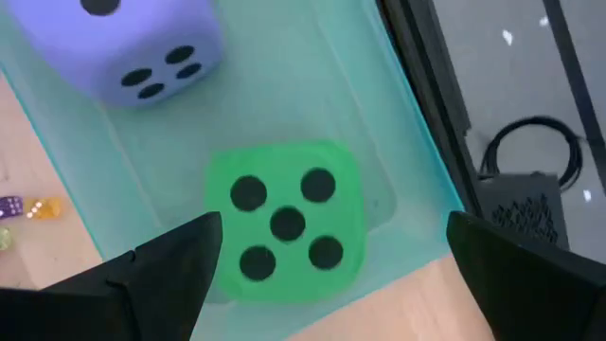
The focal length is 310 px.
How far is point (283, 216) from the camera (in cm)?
14.1
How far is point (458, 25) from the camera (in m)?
1.171
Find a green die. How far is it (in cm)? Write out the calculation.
Position in the image: (285, 188)
Endpoints: (276, 145), (297, 301)
Size in the image = √((297 − 276)² + (301 − 145)²) = 157 px
Physical size ≈ 7.4 cm
Distance from the camera = focal length × physical size / size in the image = 310 × 7.4 / 157 = 14.6 cm
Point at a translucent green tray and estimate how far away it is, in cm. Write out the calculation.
Position in the image: (308, 83)
Endpoints: (74, 202), (397, 63)
Size in the image = √((397 − 74)² + (202 − 63)²) = 352 px
Physical size ≈ 24.3 cm
Distance from the camera = focal length × physical size / size in the image = 310 × 24.3 / 352 = 21.4 cm
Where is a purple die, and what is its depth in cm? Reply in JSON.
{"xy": [131, 48], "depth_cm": 13.4}
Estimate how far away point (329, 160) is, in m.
0.145
